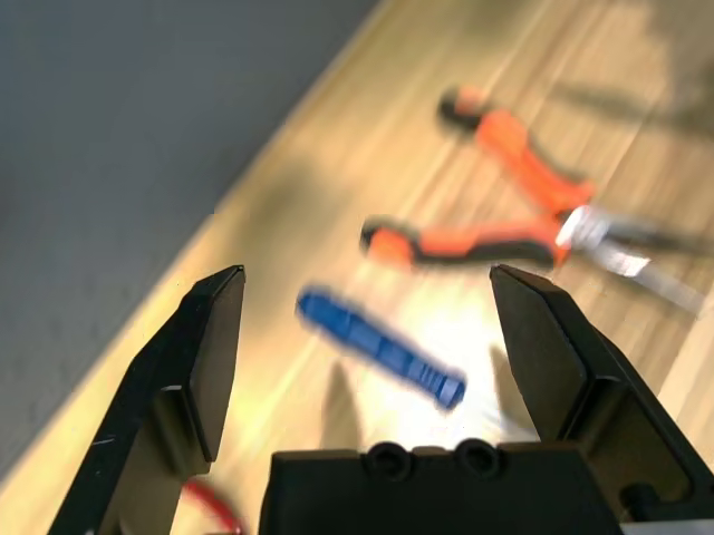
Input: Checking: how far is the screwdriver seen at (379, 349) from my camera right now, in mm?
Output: 205 millimeters.
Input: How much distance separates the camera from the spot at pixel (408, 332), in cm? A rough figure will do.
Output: 21 centimeters.
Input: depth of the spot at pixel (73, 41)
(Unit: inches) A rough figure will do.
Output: 6 inches.
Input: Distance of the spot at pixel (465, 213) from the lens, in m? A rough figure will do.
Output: 0.22 meters.
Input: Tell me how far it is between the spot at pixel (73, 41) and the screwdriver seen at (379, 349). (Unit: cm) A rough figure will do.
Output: 17 centimeters.
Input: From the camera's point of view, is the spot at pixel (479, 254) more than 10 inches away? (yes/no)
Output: No.
